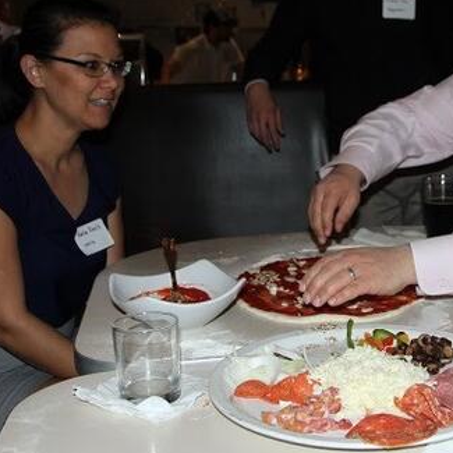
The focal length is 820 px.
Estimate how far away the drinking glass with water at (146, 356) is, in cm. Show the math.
Edge pixels: (146, 312), (146, 399)
Real size ≈ 12.6 cm
Size in the image = 399 − 312 = 87 px
Distance = focal length × real size / size in the image = 820 × 12.6 / 87 = 118.8 cm
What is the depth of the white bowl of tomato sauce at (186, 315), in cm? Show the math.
Edge pixels: (112, 302), (242, 282)
Real size ≈ 26.4 cm
Size in the image = √((242 − 112)² + (302 − 282)²) = 132 px
Distance = focal length × real size / size in the image = 820 × 26.4 / 132 = 164.0 cm
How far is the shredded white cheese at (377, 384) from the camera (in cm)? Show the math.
Edge pixels: (319, 389), (428, 372)
Real size ≈ 14.6 cm
Size in the image = √((428 − 319)² + (389 − 372)²) = 110 px
Distance = focal length × real size / size in the image = 820 × 14.6 / 110 = 108.8 cm
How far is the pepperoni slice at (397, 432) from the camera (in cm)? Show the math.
Edge pixels: (355, 424), (431, 436)
Real size ≈ 9.4 cm
Size in the image = √((431 − 355)² + (436 − 424)²) = 77 px
Distance = focal length × real size / size in the image = 820 × 9.4 / 77 = 100.1 cm
